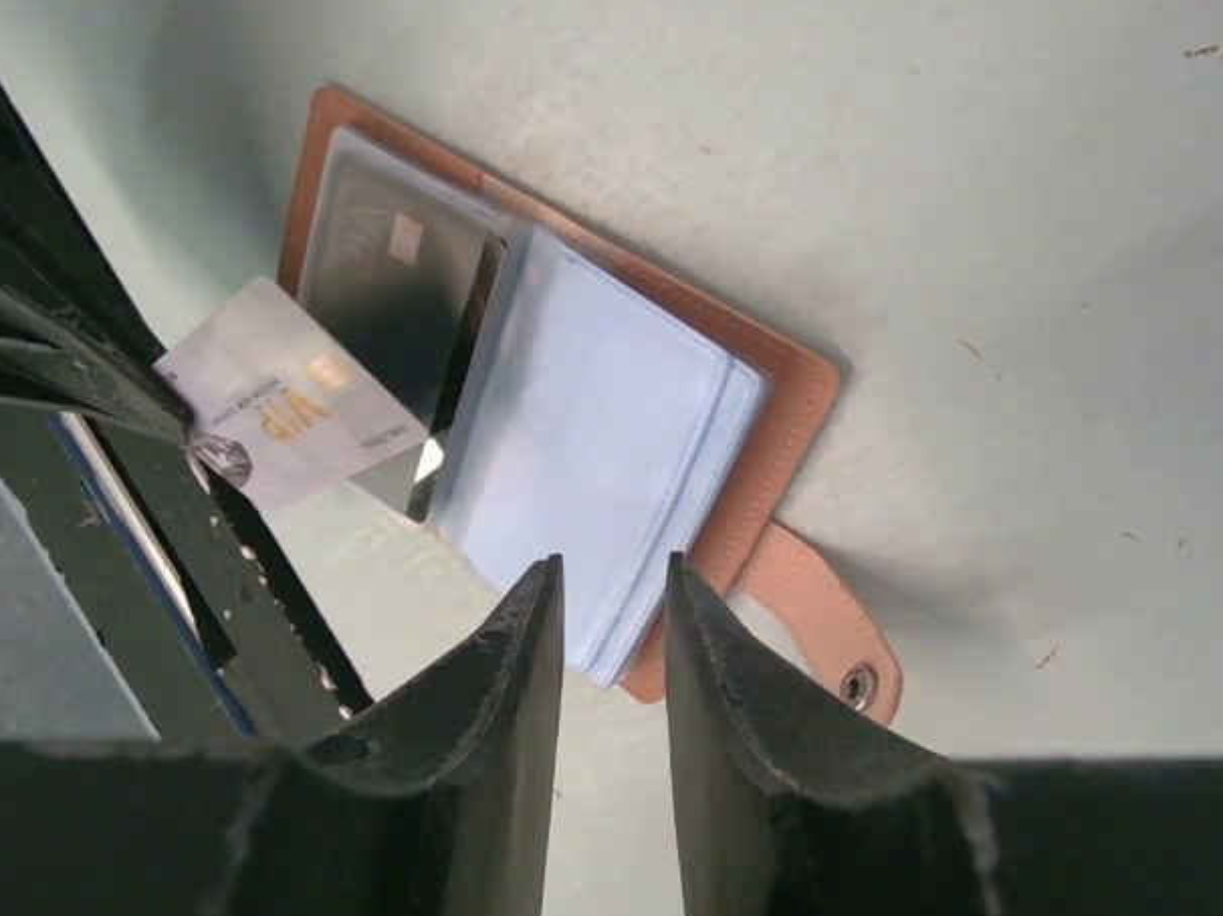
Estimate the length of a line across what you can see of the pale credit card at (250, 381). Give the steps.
True size ≈ 5.1 cm
Opposite edges: (199, 330), (346, 477)
Apparent size = √((346 − 199)² + (477 − 330)²) = 208 px
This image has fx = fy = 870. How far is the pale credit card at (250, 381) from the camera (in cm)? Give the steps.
Depth = focal length × true size ÷ apparent size = 870 × 5.1 ÷ 208 = 21.3 cm
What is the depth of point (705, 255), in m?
0.20
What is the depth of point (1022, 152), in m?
0.16
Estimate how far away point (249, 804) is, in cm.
3.2
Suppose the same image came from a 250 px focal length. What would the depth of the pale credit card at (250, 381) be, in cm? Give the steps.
Depth = focal length × true size ÷ apparent size = 250 × 5.1 ÷ 208 = 6.1 cm
